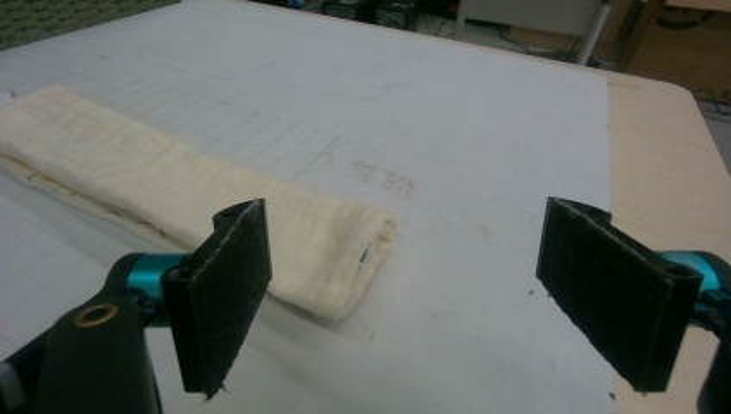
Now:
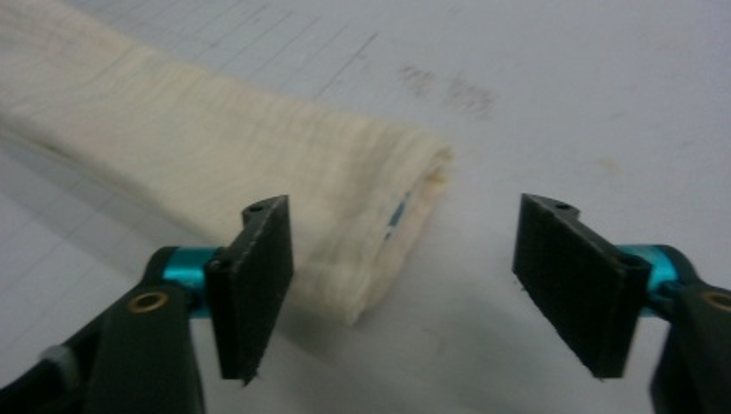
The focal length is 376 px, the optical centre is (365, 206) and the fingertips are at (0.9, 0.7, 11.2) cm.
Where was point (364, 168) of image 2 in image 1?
[340, 230]
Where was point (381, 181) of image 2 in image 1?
[353, 237]
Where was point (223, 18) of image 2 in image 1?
[224, 119]
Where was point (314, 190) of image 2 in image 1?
[308, 244]
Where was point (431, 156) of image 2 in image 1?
[383, 223]
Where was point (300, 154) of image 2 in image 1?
[297, 221]
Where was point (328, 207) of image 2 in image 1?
[317, 255]
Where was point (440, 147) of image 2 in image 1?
[388, 218]
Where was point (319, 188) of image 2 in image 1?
[311, 243]
